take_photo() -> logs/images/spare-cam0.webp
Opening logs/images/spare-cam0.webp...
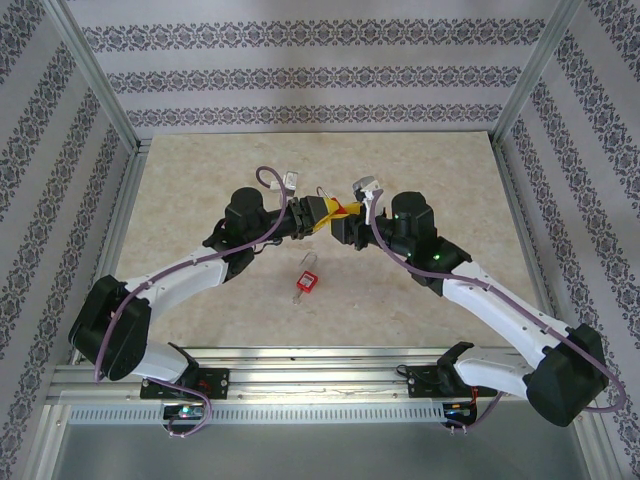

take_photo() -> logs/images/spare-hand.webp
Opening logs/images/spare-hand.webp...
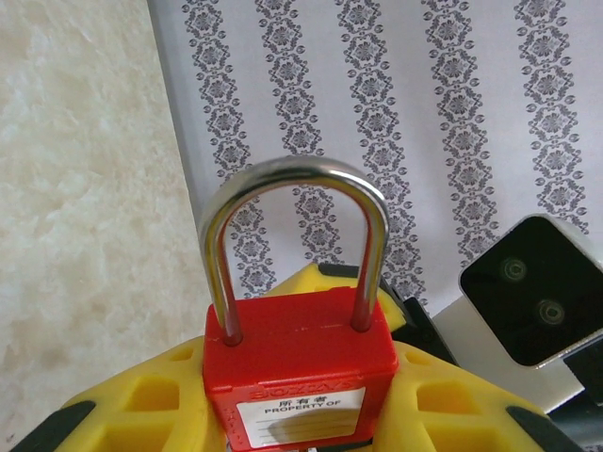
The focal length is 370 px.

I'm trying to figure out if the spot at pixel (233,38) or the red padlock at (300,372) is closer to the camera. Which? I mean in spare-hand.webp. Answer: the red padlock at (300,372)
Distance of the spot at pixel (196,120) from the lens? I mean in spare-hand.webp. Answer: 68.0 centimetres
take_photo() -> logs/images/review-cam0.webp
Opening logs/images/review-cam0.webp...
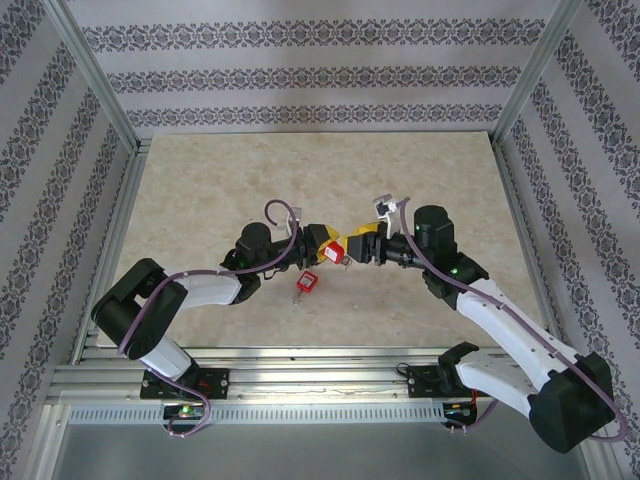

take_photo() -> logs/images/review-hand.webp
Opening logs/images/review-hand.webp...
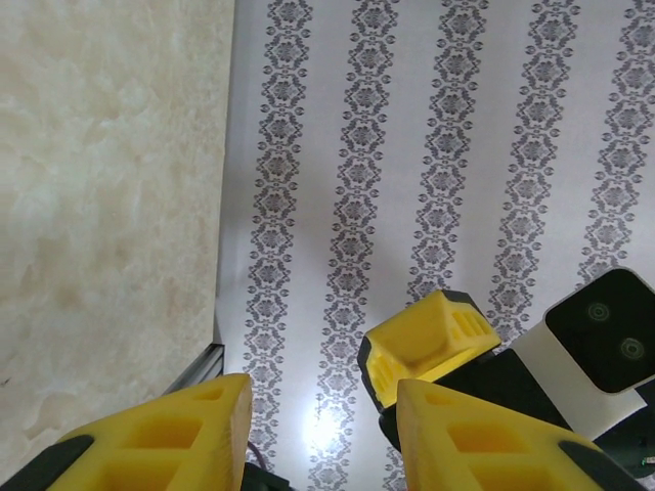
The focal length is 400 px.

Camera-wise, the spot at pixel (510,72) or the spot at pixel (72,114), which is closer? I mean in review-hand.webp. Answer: the spot at pixel (72,114)
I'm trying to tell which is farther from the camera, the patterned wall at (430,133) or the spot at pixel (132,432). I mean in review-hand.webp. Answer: the patterned wall at (430,133)
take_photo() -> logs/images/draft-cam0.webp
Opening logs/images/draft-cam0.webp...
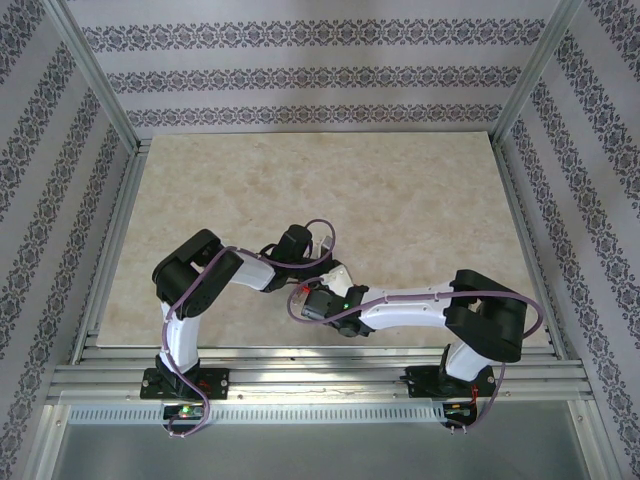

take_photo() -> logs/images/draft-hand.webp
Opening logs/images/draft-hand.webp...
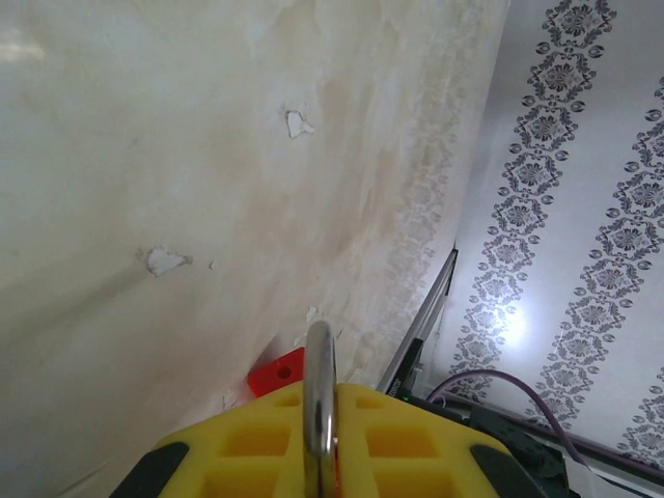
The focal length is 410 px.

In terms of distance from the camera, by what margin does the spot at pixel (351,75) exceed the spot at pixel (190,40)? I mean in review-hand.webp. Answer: 19.3 centimetres
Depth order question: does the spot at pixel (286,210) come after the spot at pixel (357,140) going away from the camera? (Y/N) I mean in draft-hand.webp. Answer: N
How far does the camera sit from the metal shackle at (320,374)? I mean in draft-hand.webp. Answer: 7.1 centimetres
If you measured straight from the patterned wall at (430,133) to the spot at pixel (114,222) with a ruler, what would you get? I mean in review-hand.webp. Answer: 48.8 centimetres
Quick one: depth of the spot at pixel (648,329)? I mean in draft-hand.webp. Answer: 54.9 centimetres
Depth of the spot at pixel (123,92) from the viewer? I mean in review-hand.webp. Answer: 32.0 centimetres
